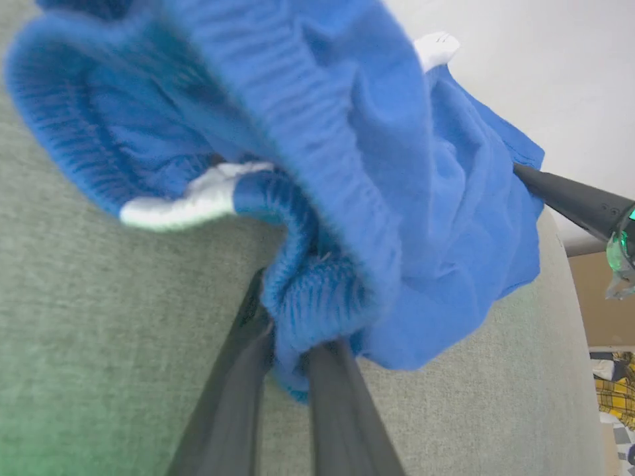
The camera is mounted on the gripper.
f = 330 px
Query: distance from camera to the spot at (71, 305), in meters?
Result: 0.069 meters
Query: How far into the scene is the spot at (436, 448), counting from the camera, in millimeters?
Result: 145 millimeters
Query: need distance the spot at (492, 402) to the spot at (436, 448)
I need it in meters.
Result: 0.061 meters
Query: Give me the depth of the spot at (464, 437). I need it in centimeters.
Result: 16.2 centimeters
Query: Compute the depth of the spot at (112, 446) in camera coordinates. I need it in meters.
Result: 0.069 meters
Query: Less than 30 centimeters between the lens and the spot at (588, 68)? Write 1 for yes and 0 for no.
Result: 0
